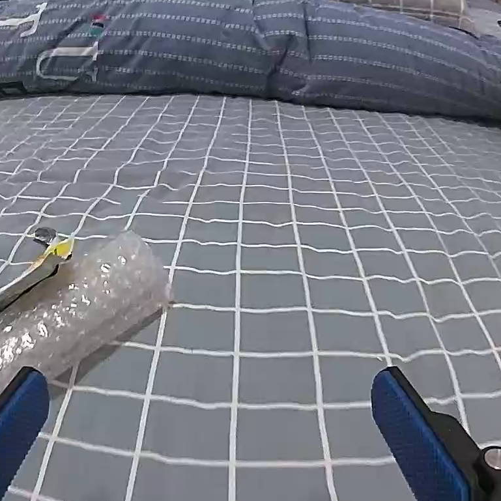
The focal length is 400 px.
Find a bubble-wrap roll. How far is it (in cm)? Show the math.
Position in the image: (104, 292)
Edges: (46, 281), (93, 351)
Size in the image = √((93 - 46)² + (351 - 281)²) = 84 px
Actual size ≈ 5.1 cm
Depth = focal length × actual size / size in the image = 400 × 5.1 / 84 = 24.3 cm
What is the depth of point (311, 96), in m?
0.698
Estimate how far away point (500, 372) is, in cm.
22.4
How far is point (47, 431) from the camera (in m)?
0.197
